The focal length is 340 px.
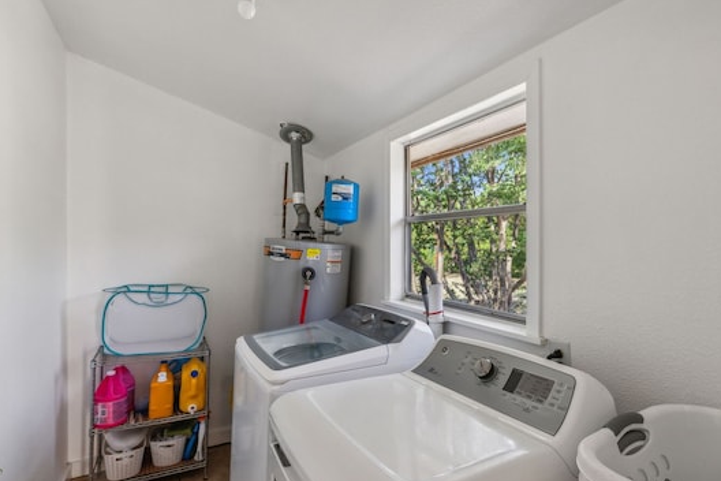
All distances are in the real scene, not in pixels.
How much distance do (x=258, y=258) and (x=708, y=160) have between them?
93.7 inches

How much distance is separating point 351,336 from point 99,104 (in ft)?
6.98

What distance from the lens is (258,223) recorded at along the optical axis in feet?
8.44

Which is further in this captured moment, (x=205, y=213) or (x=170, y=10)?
(x=205, y=213)

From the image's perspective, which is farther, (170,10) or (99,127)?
(99,127)

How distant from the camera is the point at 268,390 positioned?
3.45 feet

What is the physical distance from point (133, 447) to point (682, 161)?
2693mm

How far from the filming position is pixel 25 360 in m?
1.45

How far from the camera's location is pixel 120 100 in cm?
224

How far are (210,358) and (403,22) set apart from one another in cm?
225

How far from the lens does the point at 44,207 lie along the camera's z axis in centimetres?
170

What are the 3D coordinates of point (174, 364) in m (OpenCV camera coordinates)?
(-1.18, 0.79, 2.16)

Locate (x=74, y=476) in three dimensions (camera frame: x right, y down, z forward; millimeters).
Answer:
(-1693, 1402, 2000)

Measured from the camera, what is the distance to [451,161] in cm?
189

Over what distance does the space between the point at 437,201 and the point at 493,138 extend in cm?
45

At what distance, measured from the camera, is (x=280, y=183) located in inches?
104

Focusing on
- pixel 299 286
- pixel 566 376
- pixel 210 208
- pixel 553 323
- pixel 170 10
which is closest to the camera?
pixel 566 376

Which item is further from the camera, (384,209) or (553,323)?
(384,209)

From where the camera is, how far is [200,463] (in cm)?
199

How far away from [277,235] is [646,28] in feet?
7.48

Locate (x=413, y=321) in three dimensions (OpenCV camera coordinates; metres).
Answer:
(0.22, 0.34, 1.41)

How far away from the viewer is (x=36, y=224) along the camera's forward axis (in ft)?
5.21

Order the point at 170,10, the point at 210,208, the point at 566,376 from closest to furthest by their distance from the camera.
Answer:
the point at 566,376 < the point at 170,10 < the point at 210,208
